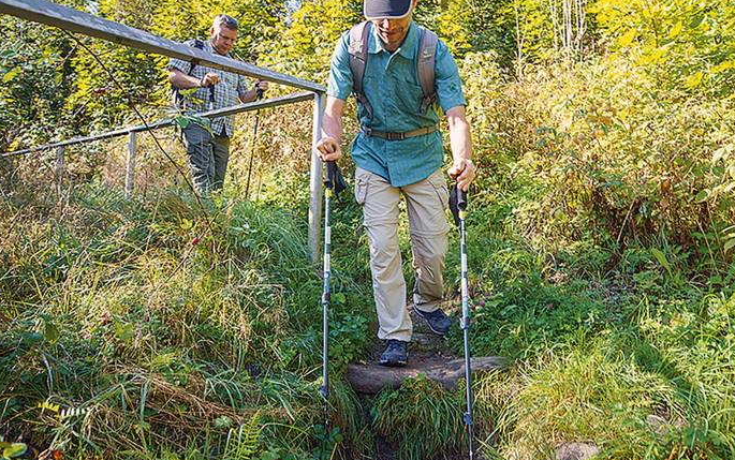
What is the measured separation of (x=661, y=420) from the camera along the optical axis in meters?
2.36

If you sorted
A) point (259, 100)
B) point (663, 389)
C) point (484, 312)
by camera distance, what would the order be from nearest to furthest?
point (663, 389)
point (484, 312)
point (259, 100)

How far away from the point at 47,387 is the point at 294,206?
3.27 meters

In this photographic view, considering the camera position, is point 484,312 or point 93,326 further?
point 484,312

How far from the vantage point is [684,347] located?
2883 millimetres

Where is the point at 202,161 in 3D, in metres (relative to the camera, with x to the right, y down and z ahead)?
(-1.52, -0.64, 5.60)

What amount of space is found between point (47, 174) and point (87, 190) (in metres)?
0.26

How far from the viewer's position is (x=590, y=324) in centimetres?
335

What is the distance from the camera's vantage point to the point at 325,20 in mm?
8065

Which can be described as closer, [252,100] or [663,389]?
[663,389]

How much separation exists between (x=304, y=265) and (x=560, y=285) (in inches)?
75.3

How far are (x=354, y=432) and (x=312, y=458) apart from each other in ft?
1.68

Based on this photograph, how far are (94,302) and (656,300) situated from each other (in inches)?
129

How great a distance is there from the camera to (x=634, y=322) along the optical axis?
3285 millimetres

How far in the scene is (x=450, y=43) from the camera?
11759 millimetres

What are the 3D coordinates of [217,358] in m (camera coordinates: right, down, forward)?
(-0.79, 0.70, 3.10)

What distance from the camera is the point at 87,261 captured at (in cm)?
352

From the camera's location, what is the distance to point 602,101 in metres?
4.61

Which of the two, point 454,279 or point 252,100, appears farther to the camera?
point 252,100

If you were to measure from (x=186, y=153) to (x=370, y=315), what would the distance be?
286cm

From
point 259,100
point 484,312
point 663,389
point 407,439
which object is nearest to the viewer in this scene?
point 663,389

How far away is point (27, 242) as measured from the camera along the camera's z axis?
3505 millimetres

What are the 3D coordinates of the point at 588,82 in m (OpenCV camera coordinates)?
(2.11, -1.40, 5.18)
